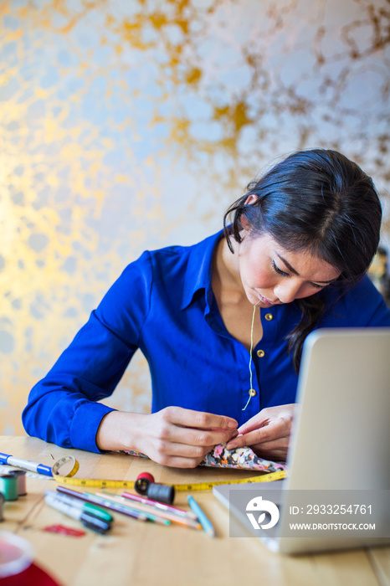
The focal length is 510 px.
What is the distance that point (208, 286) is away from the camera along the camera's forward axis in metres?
1.60

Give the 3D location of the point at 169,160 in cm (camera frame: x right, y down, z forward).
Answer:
(-17, -87, 334)

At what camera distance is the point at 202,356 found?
62.4 inches

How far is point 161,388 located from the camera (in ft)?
5.40

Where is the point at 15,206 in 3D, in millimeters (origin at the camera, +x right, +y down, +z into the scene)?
(-1165, -562, 3287)

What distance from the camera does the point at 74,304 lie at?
3.32m

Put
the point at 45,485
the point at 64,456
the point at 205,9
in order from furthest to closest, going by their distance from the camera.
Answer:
the point at 205,9
the point at 64,456
the point at 45,485

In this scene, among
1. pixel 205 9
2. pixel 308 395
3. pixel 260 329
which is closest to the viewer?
pixel 308 395

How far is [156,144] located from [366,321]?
208cm

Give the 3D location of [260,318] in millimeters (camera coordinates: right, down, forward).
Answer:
(216, 84, 1662)

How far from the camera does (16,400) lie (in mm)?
3299

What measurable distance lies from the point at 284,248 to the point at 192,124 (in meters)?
2.27

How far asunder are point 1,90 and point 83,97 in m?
0.53

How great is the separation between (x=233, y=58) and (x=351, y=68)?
797 millimetres

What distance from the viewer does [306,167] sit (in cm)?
133

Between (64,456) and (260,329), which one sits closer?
(64,456)

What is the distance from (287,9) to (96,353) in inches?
114

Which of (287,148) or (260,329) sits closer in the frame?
(260,329)

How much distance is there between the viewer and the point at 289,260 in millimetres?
1301

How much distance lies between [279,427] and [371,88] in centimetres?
296

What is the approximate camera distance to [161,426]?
1084 millimetres

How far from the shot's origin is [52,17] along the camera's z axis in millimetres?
3207

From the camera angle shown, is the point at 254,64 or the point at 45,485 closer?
the point at 45,485
